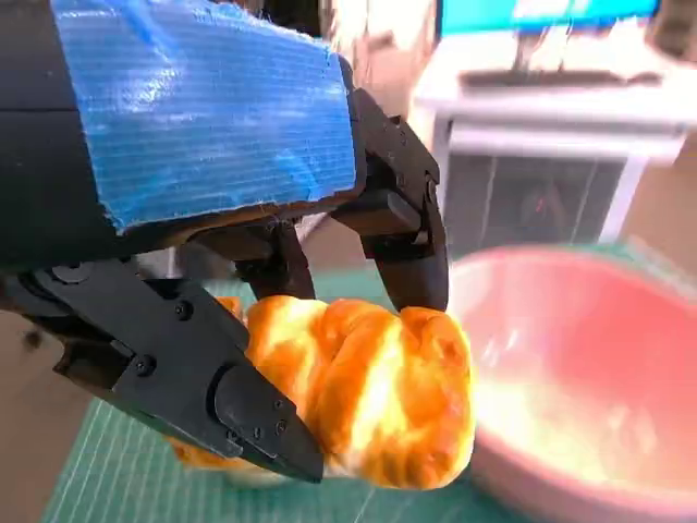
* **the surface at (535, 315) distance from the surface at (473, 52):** 1157 mm
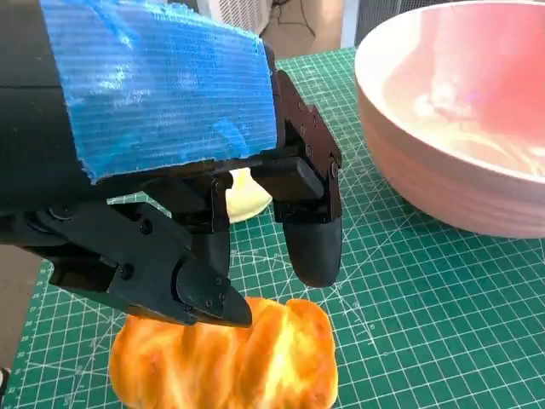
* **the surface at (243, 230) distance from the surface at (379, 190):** 112 mm
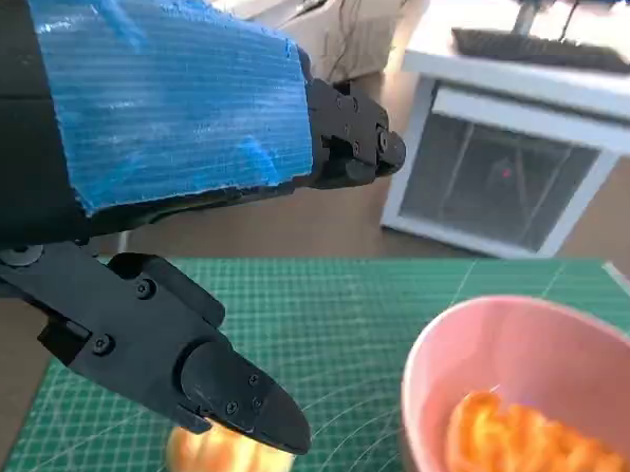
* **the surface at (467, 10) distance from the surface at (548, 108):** 450 mm
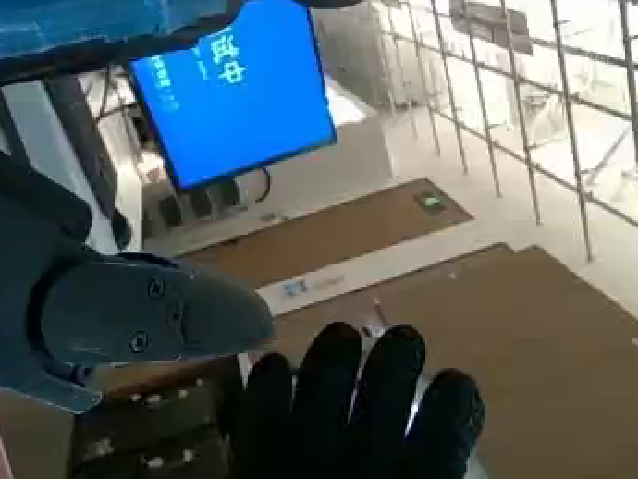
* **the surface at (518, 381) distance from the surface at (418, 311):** 655 mm
